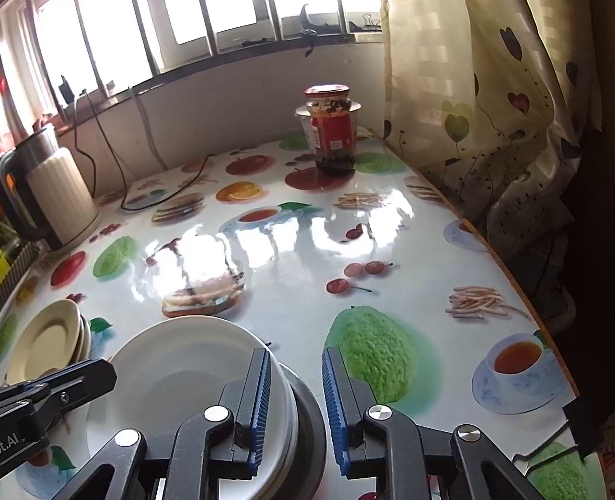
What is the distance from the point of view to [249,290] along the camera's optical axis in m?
0.28

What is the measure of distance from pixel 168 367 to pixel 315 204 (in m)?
0.29

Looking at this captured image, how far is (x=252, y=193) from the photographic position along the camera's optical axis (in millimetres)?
442

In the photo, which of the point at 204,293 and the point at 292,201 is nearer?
the point at 204,293

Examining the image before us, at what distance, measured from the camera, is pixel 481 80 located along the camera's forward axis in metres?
0.42

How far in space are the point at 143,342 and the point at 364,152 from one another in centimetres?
47.9

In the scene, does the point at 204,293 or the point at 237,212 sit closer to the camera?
the point at 204,293

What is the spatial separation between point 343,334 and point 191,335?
0.13m

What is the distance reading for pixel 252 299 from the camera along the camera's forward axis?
0.28m

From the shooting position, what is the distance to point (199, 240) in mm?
367

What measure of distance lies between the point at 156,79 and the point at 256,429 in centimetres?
69.6

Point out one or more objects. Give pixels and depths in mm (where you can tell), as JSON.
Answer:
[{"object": "binder clip", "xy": [576, 426]}, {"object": "metal bowl", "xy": [308, 438], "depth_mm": 135}]

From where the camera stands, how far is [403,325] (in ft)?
0.75

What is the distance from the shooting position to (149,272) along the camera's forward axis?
1.091 feet

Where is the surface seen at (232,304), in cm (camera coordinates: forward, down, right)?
(27.4, 5.2, -7.2)

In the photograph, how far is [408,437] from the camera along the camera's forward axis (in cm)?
6.2

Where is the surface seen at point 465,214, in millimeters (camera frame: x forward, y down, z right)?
(497, -72, 297)
